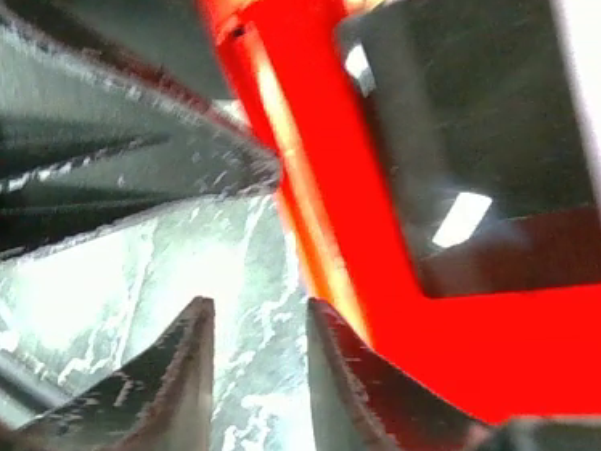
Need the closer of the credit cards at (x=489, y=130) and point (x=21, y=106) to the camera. point (x=21, y=106)
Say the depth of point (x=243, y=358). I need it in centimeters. 26.0
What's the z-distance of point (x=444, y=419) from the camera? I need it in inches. 3.1
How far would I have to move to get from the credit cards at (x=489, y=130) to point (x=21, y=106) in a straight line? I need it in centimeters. 11.8
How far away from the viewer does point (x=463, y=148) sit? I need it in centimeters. 17.8
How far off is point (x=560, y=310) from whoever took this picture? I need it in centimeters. 18.2
